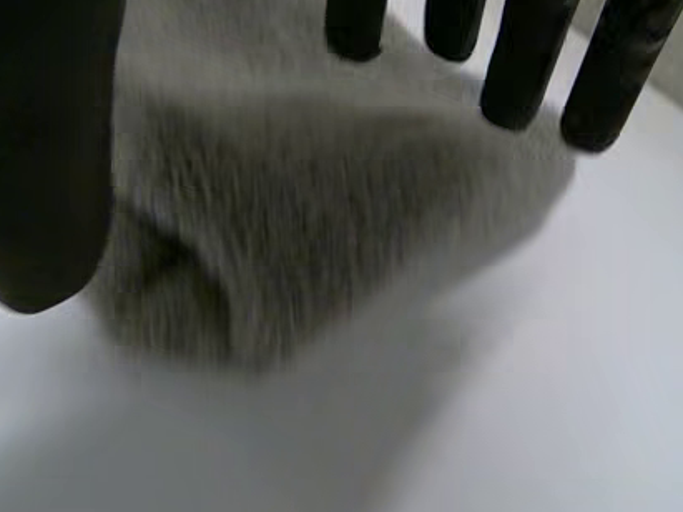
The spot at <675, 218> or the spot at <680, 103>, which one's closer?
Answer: spot at <675, 218>
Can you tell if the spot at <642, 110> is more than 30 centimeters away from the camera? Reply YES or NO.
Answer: YES
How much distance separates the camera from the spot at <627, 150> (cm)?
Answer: 49.5
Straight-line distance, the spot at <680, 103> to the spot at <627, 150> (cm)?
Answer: 17.4
